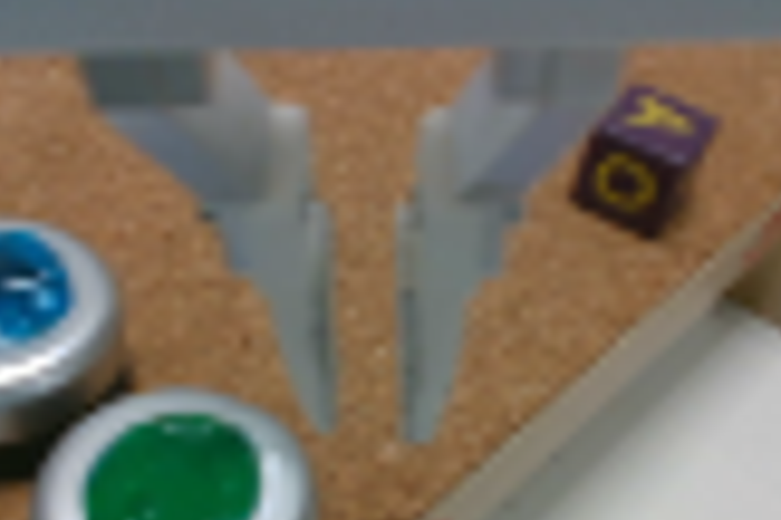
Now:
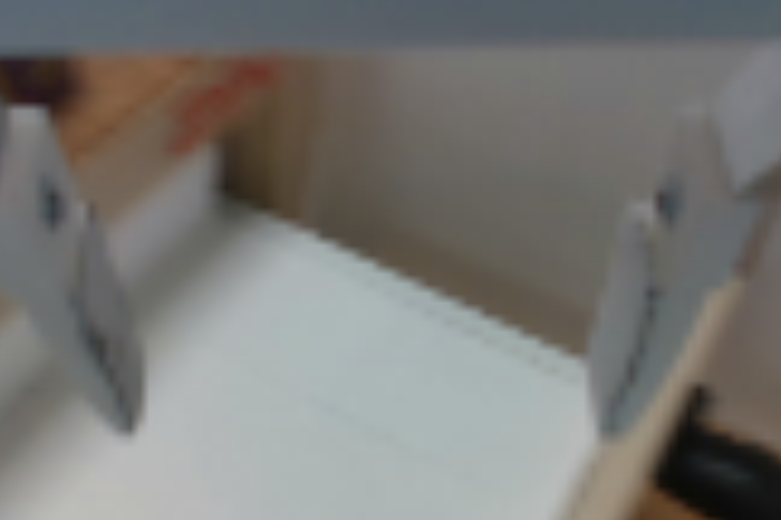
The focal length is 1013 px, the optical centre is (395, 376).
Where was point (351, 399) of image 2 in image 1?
out of view
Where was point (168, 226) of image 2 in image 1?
[683, 320]
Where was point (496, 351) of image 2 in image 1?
out of view
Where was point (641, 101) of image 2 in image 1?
out of view
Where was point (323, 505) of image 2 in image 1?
out of view
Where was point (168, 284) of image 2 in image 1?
[673, 374]
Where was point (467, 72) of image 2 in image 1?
out of view
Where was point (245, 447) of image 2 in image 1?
out of view
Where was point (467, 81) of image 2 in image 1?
out of view
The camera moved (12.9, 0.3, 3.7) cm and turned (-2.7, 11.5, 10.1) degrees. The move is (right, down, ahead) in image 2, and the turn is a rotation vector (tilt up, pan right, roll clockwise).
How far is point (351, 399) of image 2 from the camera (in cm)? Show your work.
Same point in image 1: out of view, so can't triangulate
Depth ~ 42.8 cm
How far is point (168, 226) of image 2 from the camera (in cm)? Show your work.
Same point in image 1: (683, 320)
Lens distortion: small
Corrected for the turn = (683, 320) rotated by (2.7, -11.5, -10.1) degrees = (456, 244)
Shift in x = 456 - 168 = 288 px
Pixels from centre = 456 - 395 = 61 px
Depth = (focal length * move right - pixels from centre * move ahead) / shift = (1013 * 12.9 - 61 * 3.7) / 288 = (13067.7 - 225.7) / 288 = 12842 / 288 = 44.6 cm
